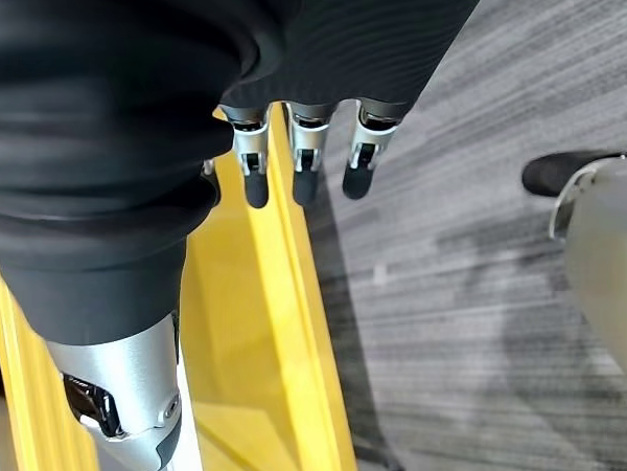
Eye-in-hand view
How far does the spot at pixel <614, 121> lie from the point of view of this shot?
18.3 in
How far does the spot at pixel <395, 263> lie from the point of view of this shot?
24.8 in
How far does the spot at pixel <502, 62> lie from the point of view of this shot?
21.2 in
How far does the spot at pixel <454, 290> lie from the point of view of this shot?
22.6 in
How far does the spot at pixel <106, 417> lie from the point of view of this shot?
3.1 in
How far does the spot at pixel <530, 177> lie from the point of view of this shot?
20.3 in
